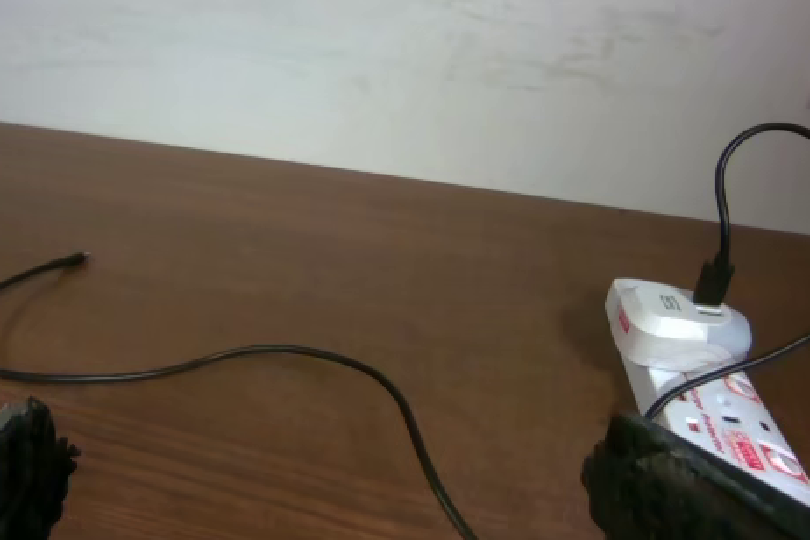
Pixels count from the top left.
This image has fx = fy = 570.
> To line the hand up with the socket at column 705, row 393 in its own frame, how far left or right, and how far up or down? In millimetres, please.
Shift 211 mm right and 149 mm down.
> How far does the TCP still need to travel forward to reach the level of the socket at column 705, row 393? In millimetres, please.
Approx. 183 mm.
